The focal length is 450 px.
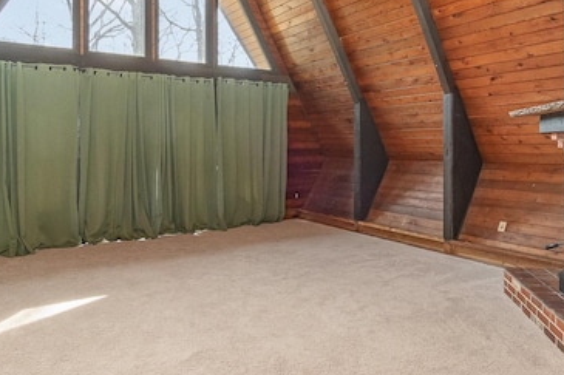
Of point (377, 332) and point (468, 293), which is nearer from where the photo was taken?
point (377, 332)

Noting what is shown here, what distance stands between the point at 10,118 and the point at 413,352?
4042 mm

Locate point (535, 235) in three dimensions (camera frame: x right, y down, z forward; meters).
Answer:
(2.19, 0.40, 4.01)

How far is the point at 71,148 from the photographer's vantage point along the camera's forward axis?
15.0ft

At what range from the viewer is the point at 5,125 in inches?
167

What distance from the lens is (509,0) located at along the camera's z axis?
11.2 ft

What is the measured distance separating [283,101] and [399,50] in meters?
1.84

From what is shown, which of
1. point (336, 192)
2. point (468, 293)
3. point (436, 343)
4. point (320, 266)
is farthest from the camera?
point (336, 192)

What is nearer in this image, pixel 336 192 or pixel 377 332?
pixel 377 332

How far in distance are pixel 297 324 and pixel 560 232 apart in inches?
102

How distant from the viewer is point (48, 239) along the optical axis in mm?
4542

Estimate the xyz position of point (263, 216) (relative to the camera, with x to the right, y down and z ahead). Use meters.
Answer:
(-0.24, 0.36, 5.90)

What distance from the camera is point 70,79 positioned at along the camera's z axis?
4507 millimetres

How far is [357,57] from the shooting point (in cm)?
493

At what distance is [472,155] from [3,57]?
4.71m

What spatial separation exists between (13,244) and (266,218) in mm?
2840

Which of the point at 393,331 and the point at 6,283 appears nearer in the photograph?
the point at 393,331

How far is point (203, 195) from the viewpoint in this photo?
17.6 ft

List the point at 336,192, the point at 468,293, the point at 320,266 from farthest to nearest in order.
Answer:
1. the point at 336,192
2. the point at 320,266
3. the point at 468,293

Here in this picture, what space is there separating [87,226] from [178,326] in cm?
252

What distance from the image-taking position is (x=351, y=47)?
4877 millimetres

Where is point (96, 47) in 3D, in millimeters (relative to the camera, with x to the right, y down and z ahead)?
(-1999, -1522, 4761)

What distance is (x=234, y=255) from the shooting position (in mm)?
4351
